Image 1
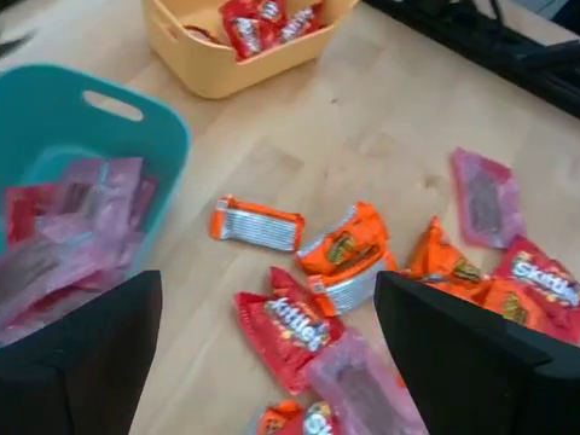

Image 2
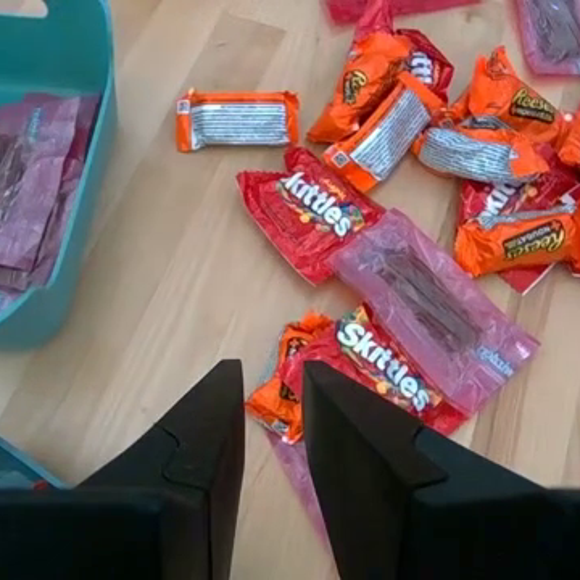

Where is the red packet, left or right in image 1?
left
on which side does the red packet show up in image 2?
right
